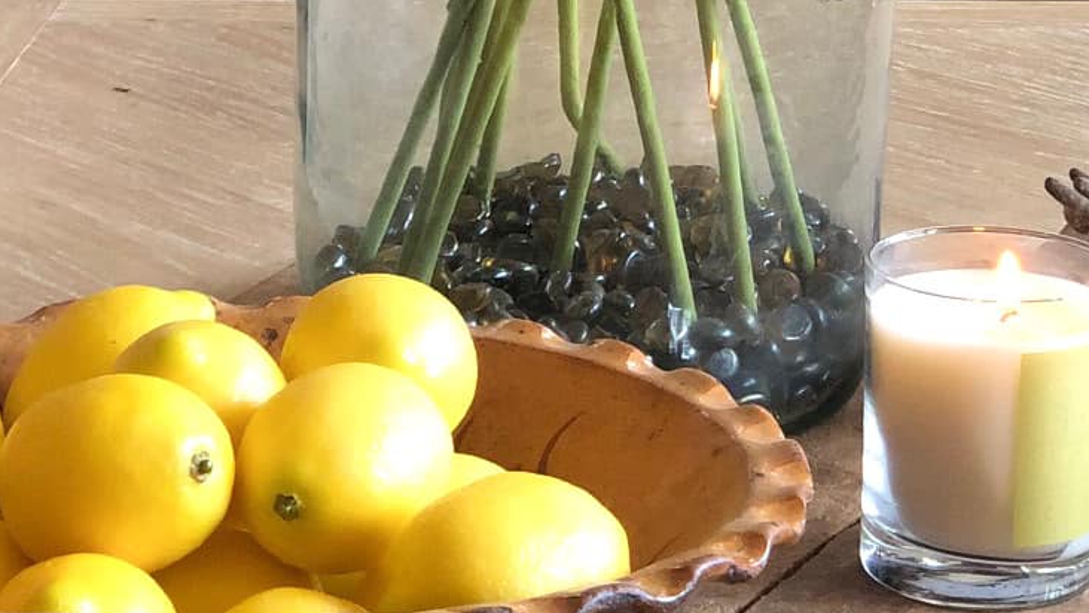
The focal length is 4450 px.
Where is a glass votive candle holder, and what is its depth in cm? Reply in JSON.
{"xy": [987, 414], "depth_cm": 129.2}
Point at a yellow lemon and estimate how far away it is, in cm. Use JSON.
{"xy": [500, 545], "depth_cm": 112.1}
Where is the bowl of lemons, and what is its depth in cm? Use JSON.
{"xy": [225, 560], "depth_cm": 118.1}
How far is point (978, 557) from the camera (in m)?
1.300
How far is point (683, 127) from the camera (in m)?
1.440
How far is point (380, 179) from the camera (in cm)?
146.2
